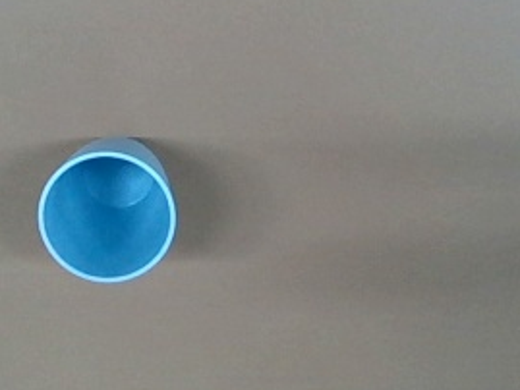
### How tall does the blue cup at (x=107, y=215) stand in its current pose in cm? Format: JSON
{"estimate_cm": 9.8}

